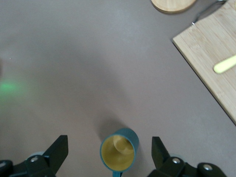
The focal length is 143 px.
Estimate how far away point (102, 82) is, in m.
0.437
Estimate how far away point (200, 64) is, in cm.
36.1
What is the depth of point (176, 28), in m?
0.396
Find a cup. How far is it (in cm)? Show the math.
Pixel: (118, 154)
Edge pixels: (104, 164), (138, 139)
Size in the image = √((138 - 104)² + (164 - 139)²) = 42 px
Real size ≈ 10.8 cm
Depth = focal length · real size / size in the image = 143 · 10.8 / 42 = 36.8 cm
